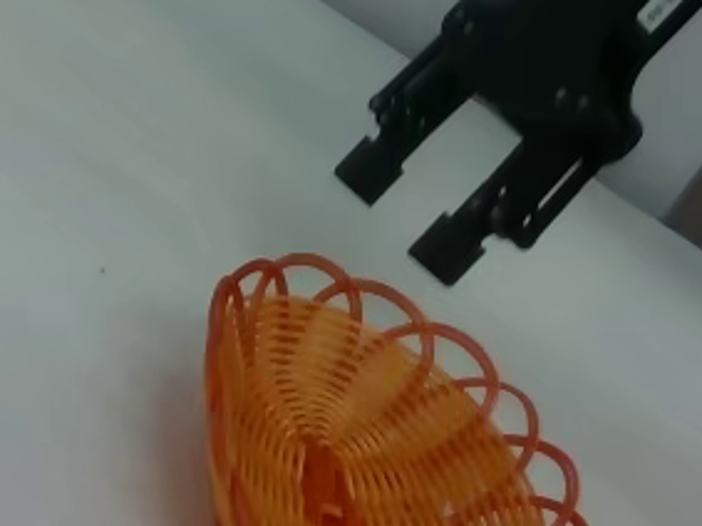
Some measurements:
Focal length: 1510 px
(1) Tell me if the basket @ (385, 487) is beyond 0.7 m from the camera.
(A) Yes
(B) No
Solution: B
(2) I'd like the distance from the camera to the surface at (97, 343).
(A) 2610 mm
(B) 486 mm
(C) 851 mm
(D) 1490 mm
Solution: B
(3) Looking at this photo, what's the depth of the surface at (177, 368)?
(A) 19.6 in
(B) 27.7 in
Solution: A
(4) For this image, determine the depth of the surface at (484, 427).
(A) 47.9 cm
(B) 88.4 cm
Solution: A
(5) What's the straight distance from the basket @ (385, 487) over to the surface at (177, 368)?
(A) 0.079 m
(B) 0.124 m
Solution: A
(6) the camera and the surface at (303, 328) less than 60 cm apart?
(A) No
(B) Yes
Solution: B
